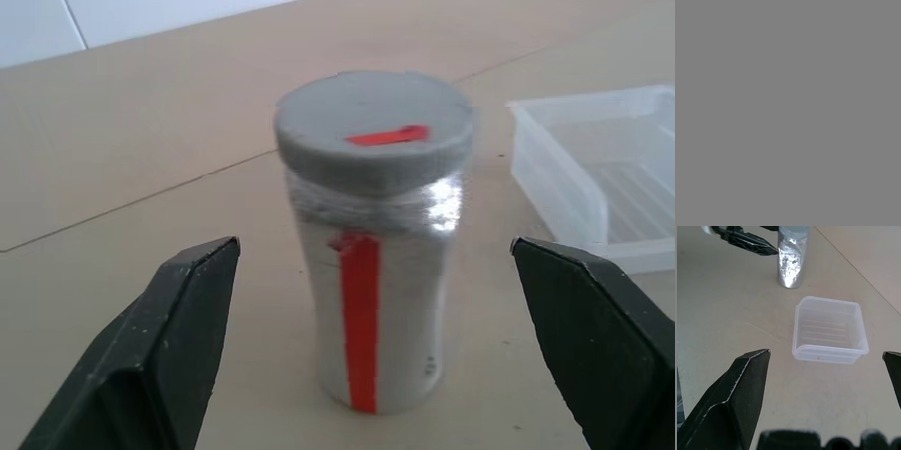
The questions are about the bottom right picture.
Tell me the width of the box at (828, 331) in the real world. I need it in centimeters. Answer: 11.6
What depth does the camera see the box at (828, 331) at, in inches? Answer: 12.6
